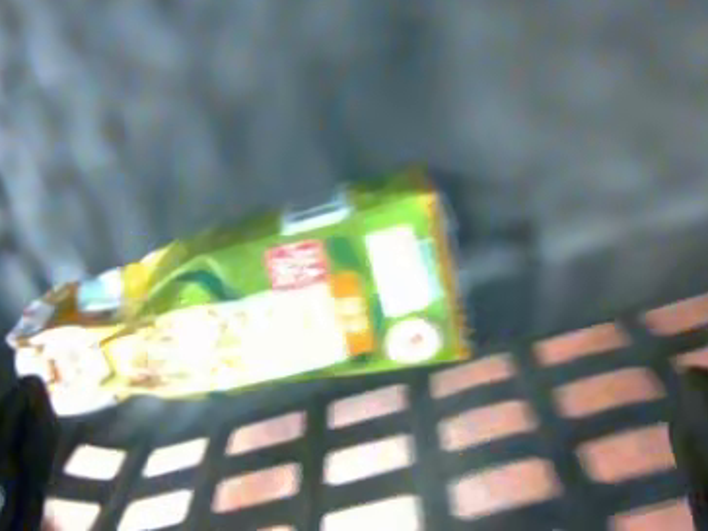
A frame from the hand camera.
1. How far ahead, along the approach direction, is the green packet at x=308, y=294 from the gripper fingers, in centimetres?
about 7.1 centimeters
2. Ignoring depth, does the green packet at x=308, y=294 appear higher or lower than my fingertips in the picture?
higher
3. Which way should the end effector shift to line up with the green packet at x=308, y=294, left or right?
left
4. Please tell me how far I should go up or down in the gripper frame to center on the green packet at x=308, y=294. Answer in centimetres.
down 3.1 centimeters
